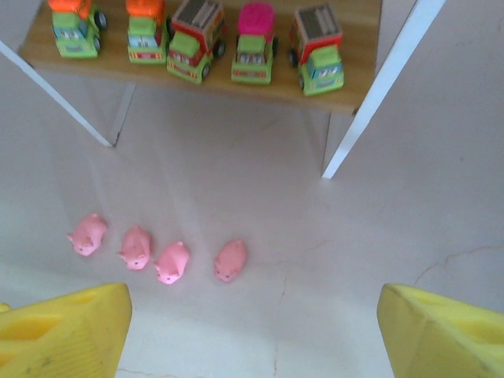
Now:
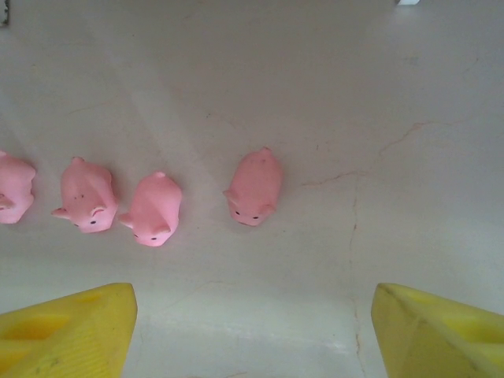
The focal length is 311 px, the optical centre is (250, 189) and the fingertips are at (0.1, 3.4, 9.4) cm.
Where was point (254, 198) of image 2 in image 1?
[229, 265]
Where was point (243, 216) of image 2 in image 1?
[221, 274]
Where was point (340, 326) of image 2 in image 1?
[266, 355]
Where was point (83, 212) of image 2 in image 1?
[134, 256]
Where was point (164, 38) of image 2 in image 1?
[197, 169]
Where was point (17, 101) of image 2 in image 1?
[107, 187]
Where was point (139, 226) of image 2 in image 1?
[162, 269]
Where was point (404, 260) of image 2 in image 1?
[309, 318]
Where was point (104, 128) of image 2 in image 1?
[152, 211]
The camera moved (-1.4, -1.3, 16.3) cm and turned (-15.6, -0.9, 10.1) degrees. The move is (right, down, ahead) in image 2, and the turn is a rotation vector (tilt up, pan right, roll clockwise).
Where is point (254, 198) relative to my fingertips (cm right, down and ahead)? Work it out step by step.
Same point in image 1: (229, 265)
Lens distortion: small, but the point shifts too little to triangulate reliably
Estimated depth ~ 18.2 cm
Right of the camera = (x - centre x) * depth / focal length = (254 - 250) * 18.2 / 311 = 0.2 cm
Down from the camera = (y - centre y) * depth / focal length = (198 - 189) * 18.2 / 311 = 0.5 cm
From the fingertips = (right, down, depth) - fingertips = (0.2, 0.5, 18.2) - (0.1, 3.4, 9.4) = (0.1, -2.9, 8.8) cm
Between the fingers? no
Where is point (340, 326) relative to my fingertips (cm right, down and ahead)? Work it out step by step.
Same point in image 1: (266, 355)
Lens distortion: small
Corrected for the turn = (266, 355) rotated by (15.6, 0.9, -10.1) degrees = (288, 253)
Parallax in y = 253 - 326 = -73 px
Pixels from centre = 253 - 189 = 64 px
Depth = (focal length * move down - pixels from centre * move ahead) / parallax = (311 * (-1.3) - 64 * 16.3) / (-73) = (-404.3 - 1043.2) / (-73) = -1447.5 / (-73) = 19.8 cm
Right of the camera ~ 5.8 cm
Down from the camera ~ 8.8 cm
From the fingertips = (right, down, depth) - fingertips = (5.8, 8.8, 19.8) - (0.1, 3.4, 9.4) = (5.7, 5.4, 10.4) cm
Between the fingers? no
